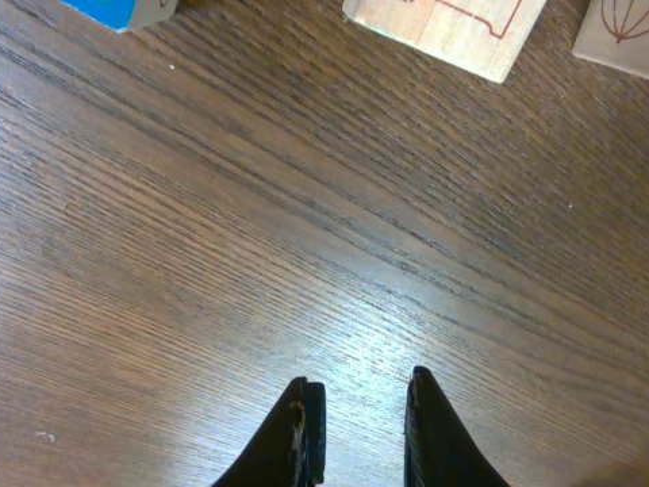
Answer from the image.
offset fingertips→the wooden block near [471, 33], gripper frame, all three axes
Right 2.2 centimeters, up 7.2 centimeters, forward 1.5 centimeters.
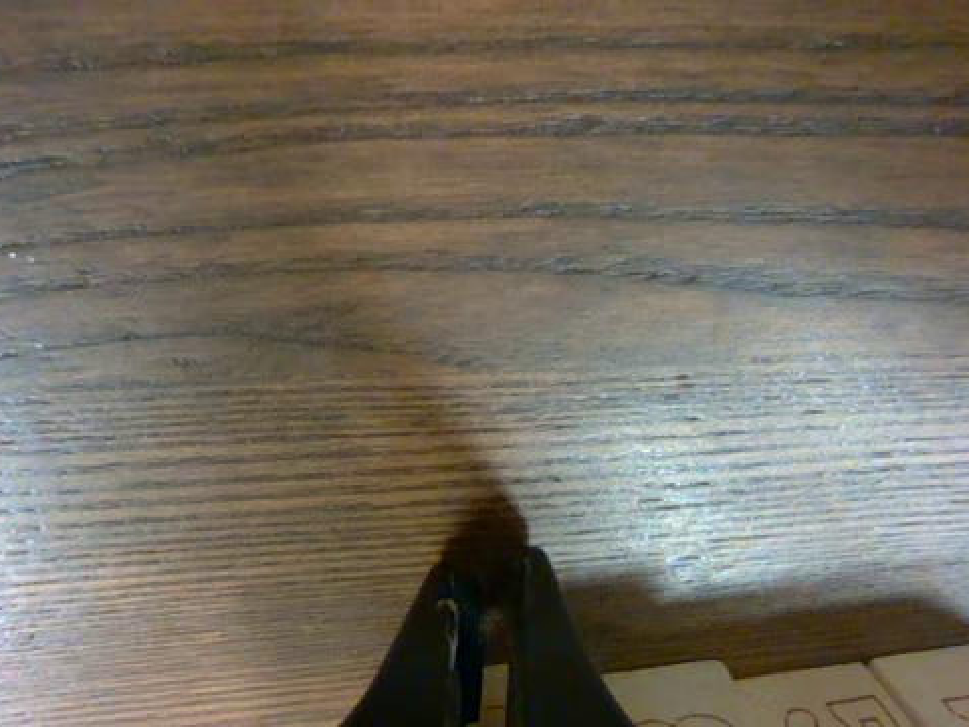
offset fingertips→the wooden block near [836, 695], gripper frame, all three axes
Right 6.6 centimeters, down 3.1 centimeters, forward 0.7 centimeters.
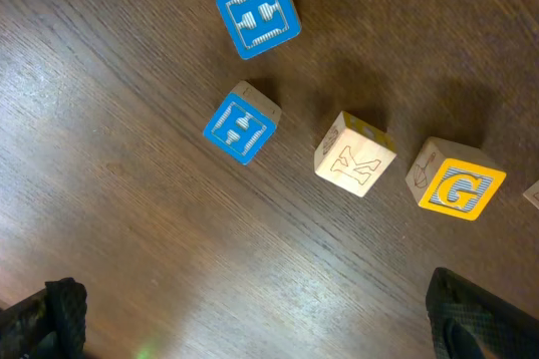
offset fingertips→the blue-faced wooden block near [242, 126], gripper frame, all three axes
Left 0.2 centimeters, up 2.1 centimeters, forward 9.6 centimeters.
